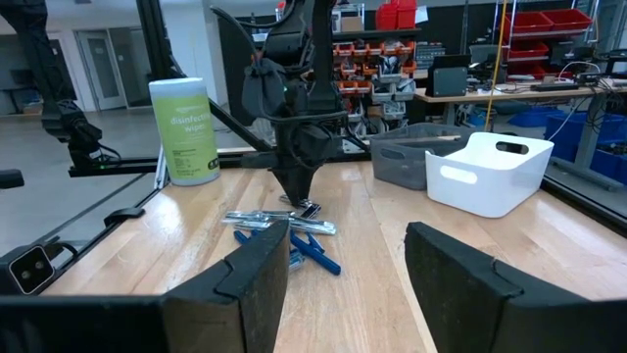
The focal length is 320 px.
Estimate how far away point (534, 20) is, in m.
3.499
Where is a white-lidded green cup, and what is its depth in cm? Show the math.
Location: (179, 93)
Edge pixels: (175, 79), (197, 183)
Size in pixels = √((197 − 175)² + (183 − 79)²) = 106 px
Actual size ≈ 20.9 cm
Distance from the camera = focal length × actual size ÷ size in pixels = 320 × 20.9 ÷ 106 = 63.1 cm
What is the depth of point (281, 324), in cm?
30.9
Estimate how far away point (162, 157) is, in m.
0.687
